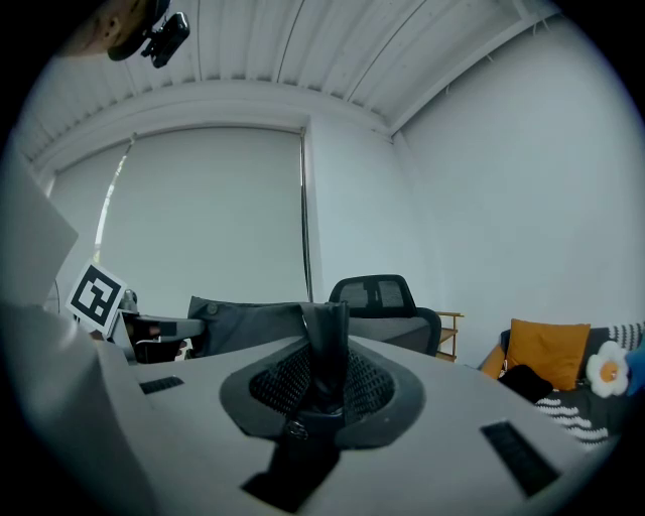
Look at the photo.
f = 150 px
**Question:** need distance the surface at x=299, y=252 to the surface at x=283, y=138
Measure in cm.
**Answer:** 111.0 centimetres

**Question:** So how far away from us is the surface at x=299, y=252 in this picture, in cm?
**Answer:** 111.6 centimetres

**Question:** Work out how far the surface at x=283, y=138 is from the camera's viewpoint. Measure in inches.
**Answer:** 46.7 inches

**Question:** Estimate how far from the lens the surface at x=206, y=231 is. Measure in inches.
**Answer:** 34.1 inches

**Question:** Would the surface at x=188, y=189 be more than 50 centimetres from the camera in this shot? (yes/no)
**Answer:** yes

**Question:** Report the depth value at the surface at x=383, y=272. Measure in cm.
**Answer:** 112.3 centimetres

